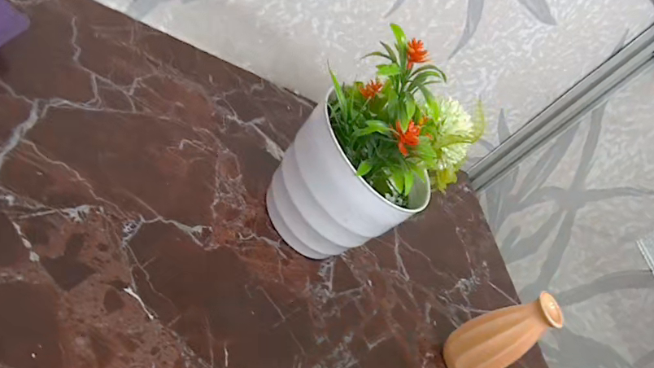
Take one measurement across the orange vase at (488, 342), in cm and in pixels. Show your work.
Real span: about 12.9 cm
Opposite edges: (447, 364), (558, 306)
Apparent span = sqrt((558 - 447)^2 + (364 - 306)^2) = 125 px
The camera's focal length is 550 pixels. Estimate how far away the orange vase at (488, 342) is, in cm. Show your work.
Depth = focal length * real span / apparent span = 550 * 12.9 / 125 = 56.8 cm
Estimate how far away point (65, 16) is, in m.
0.465
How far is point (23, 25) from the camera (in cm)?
39.6
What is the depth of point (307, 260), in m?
0.530
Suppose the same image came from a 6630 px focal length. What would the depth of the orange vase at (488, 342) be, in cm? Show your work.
Depth = focal length * real span / apparent span = 6630 * 12.9 / 125 = 684.2 cm
